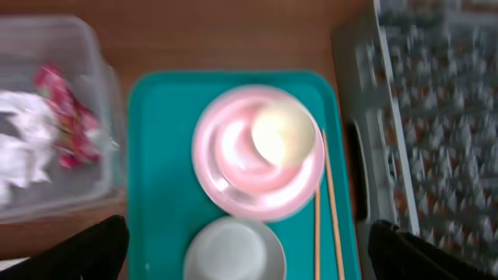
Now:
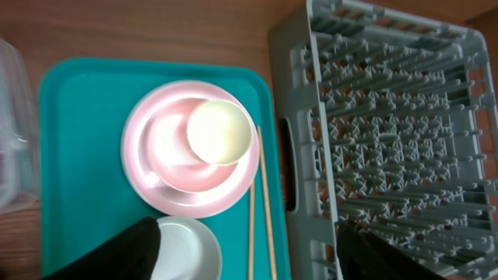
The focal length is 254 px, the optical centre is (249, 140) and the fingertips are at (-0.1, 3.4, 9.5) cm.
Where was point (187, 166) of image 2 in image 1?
[253, 169]
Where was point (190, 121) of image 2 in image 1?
[255, 124]
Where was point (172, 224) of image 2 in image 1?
[238, 227]
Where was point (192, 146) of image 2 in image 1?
[258, 147]
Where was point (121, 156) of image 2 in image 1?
[193, 161]
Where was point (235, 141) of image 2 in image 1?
[299, 142]
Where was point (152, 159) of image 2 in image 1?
[220, 162]
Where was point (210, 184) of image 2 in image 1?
[275, 186]
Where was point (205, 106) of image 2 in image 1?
[270, 109]
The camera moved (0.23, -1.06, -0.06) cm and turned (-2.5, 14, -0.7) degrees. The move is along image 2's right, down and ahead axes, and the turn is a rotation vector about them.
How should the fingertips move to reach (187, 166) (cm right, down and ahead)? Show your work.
In image 1: (253, 169)
Lens distortion: small
Corrected for the turn = (253, 169) rotated by (2.5, -14, 0.7) degrees = (190, 158)
Disparity in y = 158 - 166 = -8 px, too small to triangulate
Depth ≈ 34.3 cm
Right of the camera = (x - centre x) * depth / focal length = (187 - 249) * 34.3 / 254 = -8.4 cm
Down from the camera = (y - centre y) * depth / focal length = (166 - 140) * 34.3 / 254 = 3.5 cm
From the fingertips = (right, down, depth) - fingertips = (-8.4, 3.5, 34.3) - (-0.1, 3.4, 9.5) = (-8.3, 0.1, 24.8) cm
Between the fingers? no
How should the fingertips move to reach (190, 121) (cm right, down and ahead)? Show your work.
In image 1: (255, 124)
Lens distortion: small
Corrected for the turn = (255, 124) rotated by (2.5, -14, 0.7) degrees = (192, 112)
Disparity in y = 112 - 121 = -9 px, too small to triangulate
Depth ≈ 27.2 cm
Right of the camera = (x - centre x) * depth / focal length = (190 - 249) * 27.2 / 254 = -6.3 cm
Down from the camera = (y - centre y) * depth / focal length = (121 - 140) * 27.2 / 254 = -2.0 cm
From the fingertips = (right, down, depth) - fingertips = (-6.3, -2.0, 27.2) - (-0.1, 3.4, 9.5) = (-6.2, -5.4, 17.7) cm
Between the fingers? no
